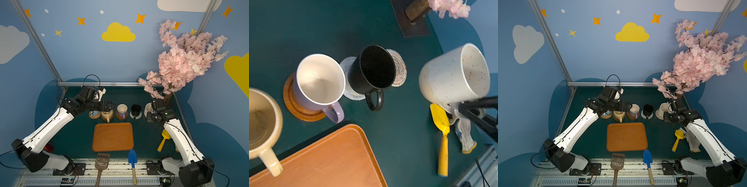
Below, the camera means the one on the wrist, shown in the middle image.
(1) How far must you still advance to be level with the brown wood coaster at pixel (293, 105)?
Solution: 22.8 cm
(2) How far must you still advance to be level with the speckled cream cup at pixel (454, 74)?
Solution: 19.5 cm
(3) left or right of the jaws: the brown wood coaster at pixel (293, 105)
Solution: left
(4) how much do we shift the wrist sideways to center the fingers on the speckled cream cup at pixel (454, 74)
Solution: right by 15.2 cm
